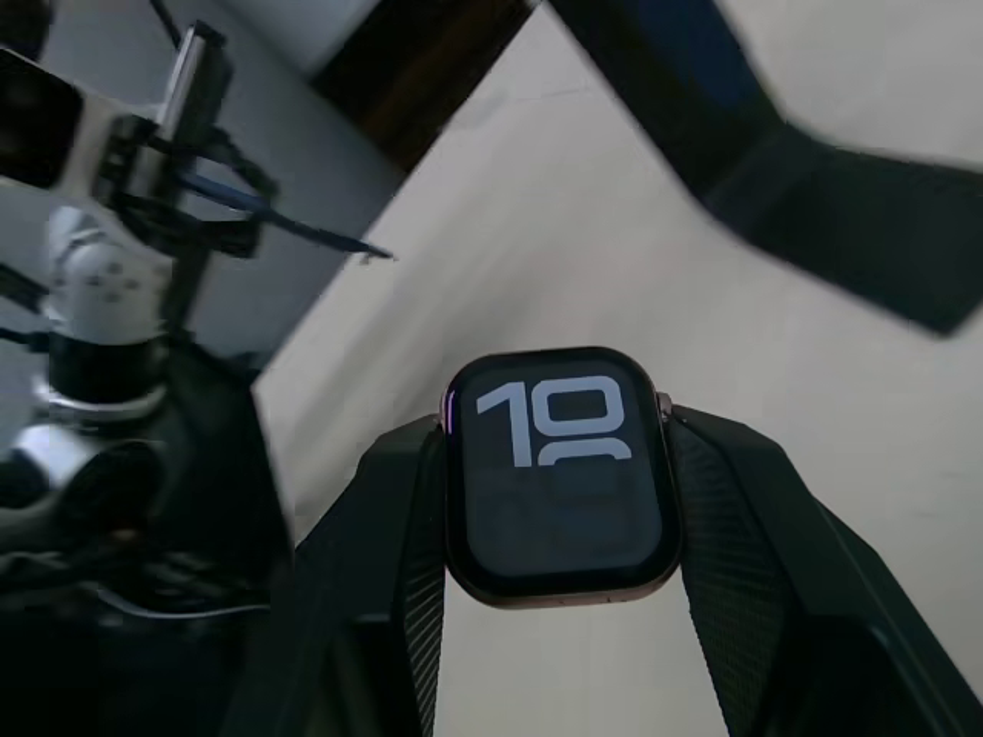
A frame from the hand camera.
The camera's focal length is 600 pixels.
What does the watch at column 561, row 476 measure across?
1.3 inches.
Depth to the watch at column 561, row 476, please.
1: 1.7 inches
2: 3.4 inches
2
